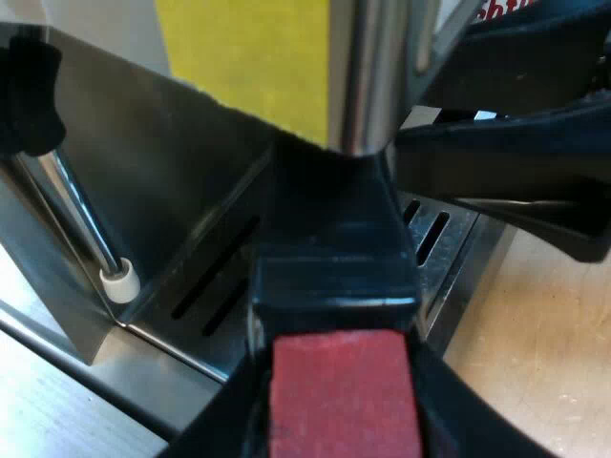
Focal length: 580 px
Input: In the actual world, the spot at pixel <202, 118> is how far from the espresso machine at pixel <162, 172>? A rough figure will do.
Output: approximately 29 mm
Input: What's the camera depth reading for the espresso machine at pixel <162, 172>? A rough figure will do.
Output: approximately 233 mm
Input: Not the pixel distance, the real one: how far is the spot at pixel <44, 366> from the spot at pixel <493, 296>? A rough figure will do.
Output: approximately 229 mm
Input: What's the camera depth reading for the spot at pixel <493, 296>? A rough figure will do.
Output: approximately 326 mm
